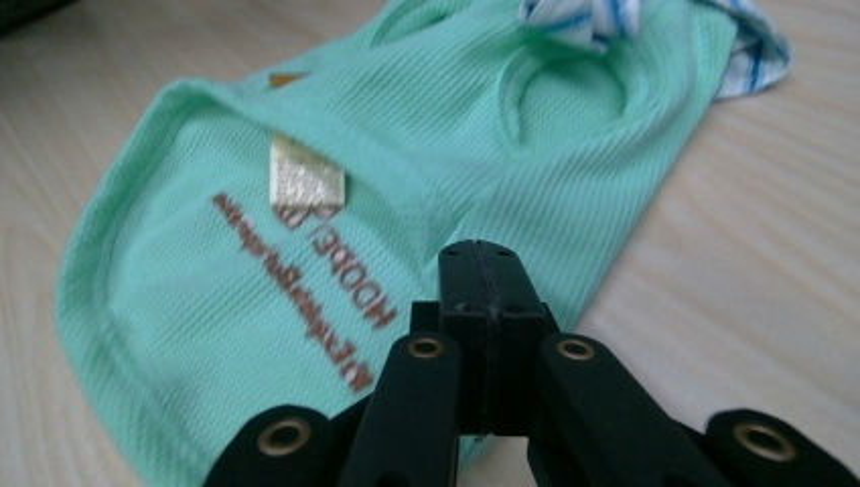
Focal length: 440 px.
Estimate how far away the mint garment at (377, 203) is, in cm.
15.2
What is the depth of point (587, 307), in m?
0.120
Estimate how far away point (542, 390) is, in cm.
6.6
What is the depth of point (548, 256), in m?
0.120
